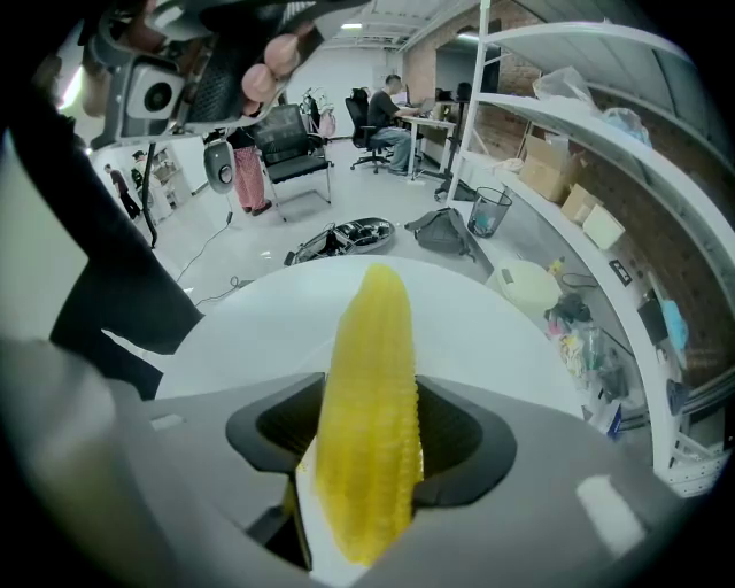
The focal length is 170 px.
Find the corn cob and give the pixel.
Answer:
[365, 345]

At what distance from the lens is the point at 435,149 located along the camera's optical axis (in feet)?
7.481

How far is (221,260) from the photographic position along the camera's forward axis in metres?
1.160

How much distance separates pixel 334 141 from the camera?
372.5cm

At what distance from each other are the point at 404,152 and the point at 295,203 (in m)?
1.484

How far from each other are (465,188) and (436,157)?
51.95 inches

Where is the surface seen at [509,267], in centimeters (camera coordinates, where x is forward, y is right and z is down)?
(54.8, 52.6, -9.1)

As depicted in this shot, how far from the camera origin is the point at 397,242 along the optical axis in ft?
3.925

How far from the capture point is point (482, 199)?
2.691 ft

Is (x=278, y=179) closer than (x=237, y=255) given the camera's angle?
Yes

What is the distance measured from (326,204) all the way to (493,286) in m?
1.558

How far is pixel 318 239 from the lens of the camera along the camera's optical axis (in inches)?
42.37

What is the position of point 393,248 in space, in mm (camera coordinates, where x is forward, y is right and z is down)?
(1159, 158, -290)

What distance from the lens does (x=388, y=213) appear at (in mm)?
1459

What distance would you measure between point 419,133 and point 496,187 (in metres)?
1.579

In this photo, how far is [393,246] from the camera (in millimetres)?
1175

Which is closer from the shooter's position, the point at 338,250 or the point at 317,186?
the point at 338,250

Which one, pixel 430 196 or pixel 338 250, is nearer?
pixel 338 250
